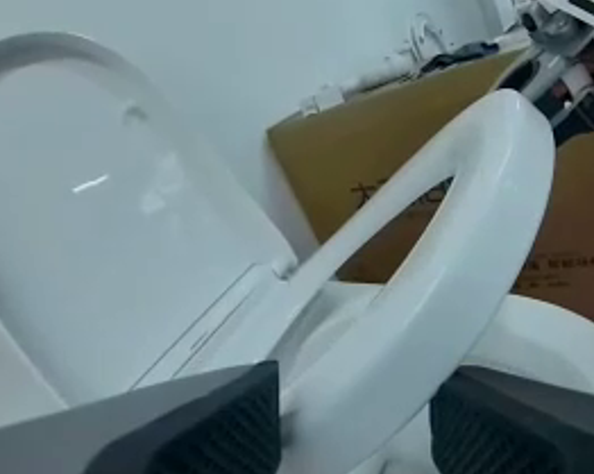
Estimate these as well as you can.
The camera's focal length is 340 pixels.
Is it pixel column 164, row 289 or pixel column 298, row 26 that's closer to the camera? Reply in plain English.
Pixel column 164, row 289 is the nearer one.
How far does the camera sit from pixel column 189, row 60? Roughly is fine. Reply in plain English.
It's about 78 centimeters away.
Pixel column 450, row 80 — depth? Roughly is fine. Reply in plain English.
Approximately 55 centimeters.
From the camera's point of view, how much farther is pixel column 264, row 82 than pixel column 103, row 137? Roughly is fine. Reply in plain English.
My estimate is 47 centimeters.
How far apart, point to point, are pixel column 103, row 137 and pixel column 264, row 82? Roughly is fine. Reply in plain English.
It comes to 59 centimeters.
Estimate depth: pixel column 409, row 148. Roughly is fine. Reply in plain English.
Close to 69 centimeters.
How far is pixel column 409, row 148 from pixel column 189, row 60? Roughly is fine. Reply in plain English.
approx 58 centimeters
